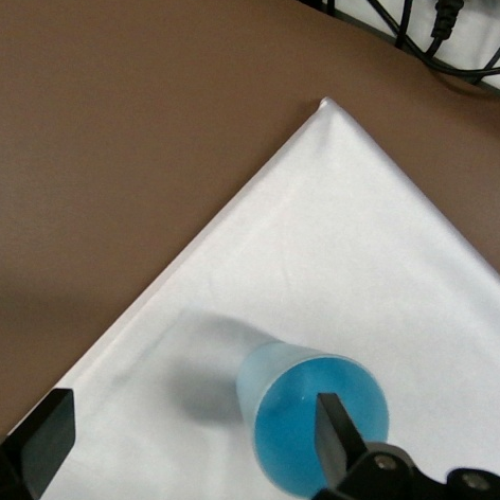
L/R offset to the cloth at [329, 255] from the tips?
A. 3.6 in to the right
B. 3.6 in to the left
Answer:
A
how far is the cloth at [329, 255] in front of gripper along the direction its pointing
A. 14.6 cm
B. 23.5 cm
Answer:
A
